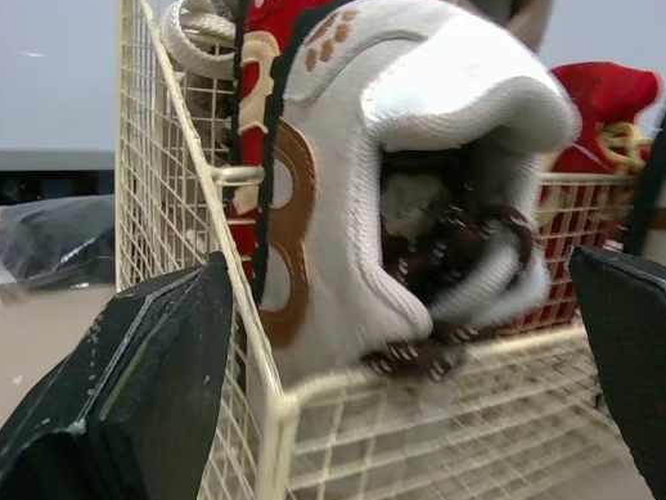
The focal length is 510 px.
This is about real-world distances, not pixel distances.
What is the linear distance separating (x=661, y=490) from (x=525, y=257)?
2.12 inches

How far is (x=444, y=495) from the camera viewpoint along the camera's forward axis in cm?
21.8

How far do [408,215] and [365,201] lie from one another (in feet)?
0.070

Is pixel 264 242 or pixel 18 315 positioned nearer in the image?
pixel 264 242

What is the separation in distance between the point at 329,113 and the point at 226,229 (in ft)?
0.141

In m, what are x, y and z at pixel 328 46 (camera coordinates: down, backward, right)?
(-0.051, -0.125, -0.001)

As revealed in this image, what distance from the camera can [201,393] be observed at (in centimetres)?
8.1

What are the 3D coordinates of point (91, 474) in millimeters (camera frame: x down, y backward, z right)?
(25, -58, -27)

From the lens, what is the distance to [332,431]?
0.137m

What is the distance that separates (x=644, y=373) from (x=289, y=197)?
0.087 metres

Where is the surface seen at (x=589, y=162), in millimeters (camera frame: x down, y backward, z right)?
(-45, -250, 131)

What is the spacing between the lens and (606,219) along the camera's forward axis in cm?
26.7

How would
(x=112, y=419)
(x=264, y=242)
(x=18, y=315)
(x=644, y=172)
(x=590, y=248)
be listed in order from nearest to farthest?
(x=112, y=419) < (x=590, y=248) < (x=264, y=242) < (x=644, y=172) < (x=18, y=315)

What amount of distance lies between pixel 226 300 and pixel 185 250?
0.098m

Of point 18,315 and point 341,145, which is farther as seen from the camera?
point 18,315

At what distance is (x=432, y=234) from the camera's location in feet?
0.402

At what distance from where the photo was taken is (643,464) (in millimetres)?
76

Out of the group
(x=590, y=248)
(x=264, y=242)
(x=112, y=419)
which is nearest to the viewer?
(x=112, y=419)

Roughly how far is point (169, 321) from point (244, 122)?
11.1 cm

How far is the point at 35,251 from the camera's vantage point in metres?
0.396

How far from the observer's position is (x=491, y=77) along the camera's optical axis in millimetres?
102

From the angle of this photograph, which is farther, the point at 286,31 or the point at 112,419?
the point at 286,31

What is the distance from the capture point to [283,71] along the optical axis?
0.140 metres
